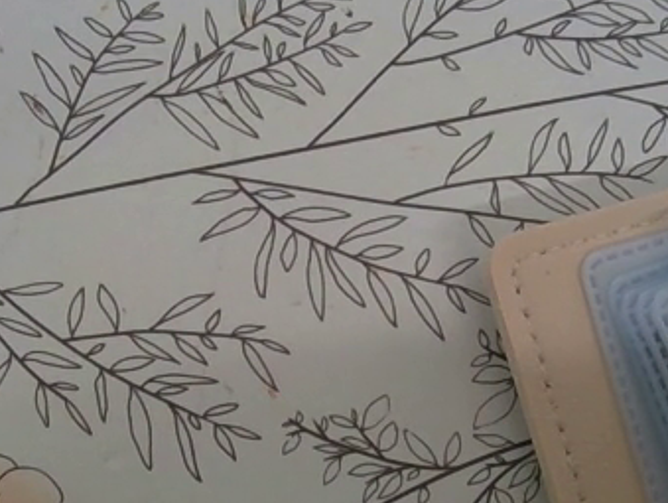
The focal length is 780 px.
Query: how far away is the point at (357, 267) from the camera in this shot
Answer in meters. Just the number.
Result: 0.105
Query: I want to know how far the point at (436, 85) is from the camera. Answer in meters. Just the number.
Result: 0.110
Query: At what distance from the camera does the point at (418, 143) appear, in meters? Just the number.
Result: 0.109
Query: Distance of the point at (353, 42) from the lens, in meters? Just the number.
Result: 0.111
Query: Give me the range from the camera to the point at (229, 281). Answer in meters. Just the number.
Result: 0.104
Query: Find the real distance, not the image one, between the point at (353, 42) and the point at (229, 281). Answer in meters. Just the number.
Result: 0.037
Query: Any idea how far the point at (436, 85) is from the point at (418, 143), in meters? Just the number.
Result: 0.009
